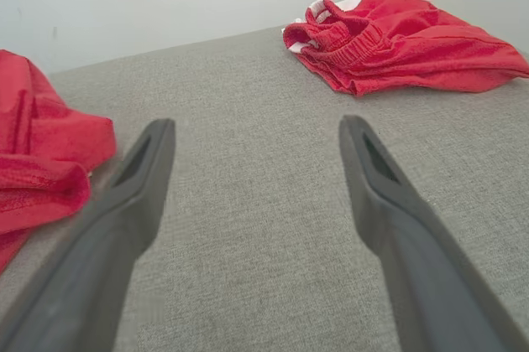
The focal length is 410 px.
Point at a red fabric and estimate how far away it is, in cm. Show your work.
Position in the image: (392, 44)
Edges: (287, 47), (501, 40)
Size in pixels = sqrt((501 - 287)^2 + (47 - 40)^2) = 214 px
Physical size: about 18.0 cm
Distance from the camera = focal length * physical size / size in pixels = 410 * 18.0 / 214 = 34.5 cm
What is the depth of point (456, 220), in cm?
22.0
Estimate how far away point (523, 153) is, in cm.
25.7
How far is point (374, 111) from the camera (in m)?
0.304
